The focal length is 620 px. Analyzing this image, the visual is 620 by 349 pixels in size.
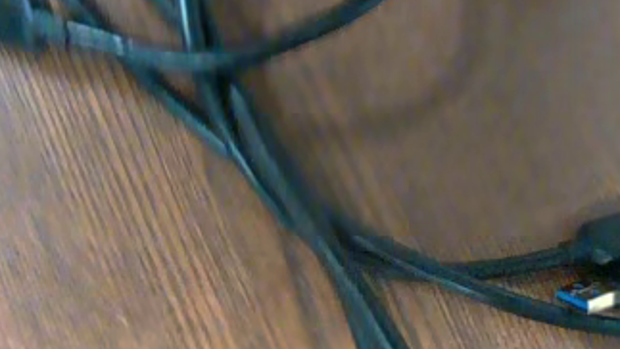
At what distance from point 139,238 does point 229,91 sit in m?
0.045

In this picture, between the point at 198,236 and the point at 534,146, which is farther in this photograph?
the point at 534,146

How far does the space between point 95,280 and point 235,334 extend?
3.6 cm

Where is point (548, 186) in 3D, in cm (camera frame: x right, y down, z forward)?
(7.3, 0.4, 18.3)

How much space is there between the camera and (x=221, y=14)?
0.181 m

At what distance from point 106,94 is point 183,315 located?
6.0cm

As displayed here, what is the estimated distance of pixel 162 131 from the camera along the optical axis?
0.555 ft

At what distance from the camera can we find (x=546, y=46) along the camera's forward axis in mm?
197

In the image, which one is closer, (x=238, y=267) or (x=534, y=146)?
(x=238, y=267)

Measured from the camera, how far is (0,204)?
6.24 inches

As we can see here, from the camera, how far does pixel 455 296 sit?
0.169m

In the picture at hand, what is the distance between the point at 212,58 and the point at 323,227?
52 mm

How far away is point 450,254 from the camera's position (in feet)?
0.566

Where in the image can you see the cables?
(285, 183)

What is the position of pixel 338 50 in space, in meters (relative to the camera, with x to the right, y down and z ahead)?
(0.009, -0.036, 0.184)

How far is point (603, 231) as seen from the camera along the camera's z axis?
0.173m

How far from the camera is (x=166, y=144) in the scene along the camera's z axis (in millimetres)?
168
